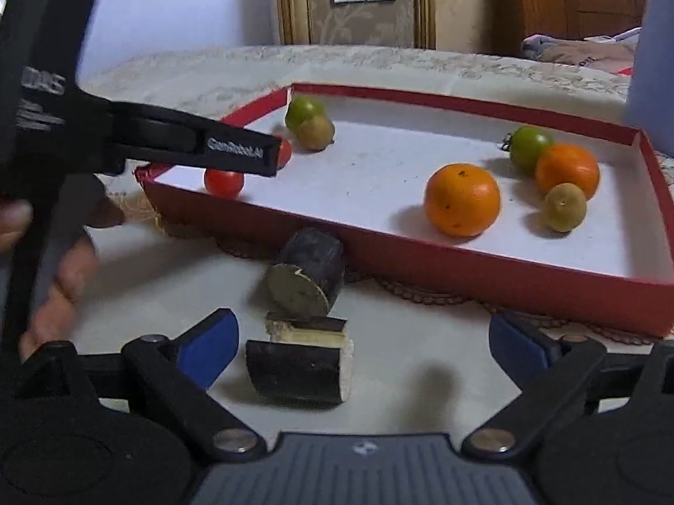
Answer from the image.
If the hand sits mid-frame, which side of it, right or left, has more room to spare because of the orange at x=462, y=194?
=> left
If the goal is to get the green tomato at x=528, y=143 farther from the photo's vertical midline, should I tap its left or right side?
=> left
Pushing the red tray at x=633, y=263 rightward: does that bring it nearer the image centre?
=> no
